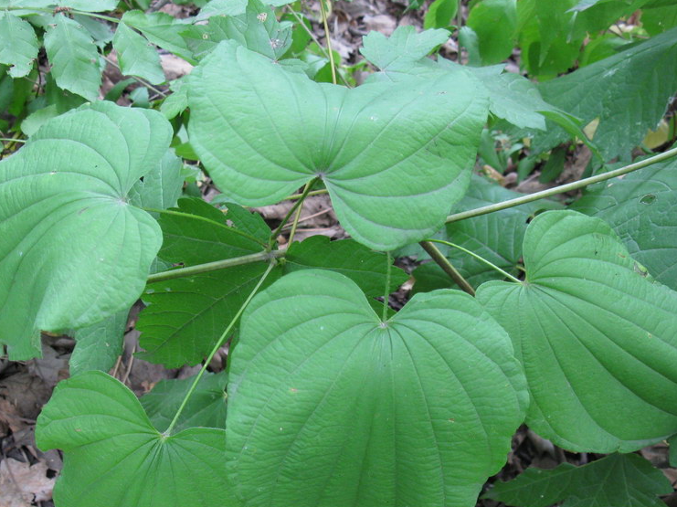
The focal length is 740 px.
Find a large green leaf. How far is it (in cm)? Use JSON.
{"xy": [367, 418], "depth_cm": 20.4}
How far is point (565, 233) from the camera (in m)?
0.23
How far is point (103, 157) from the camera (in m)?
0.23
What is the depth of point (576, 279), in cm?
22.9
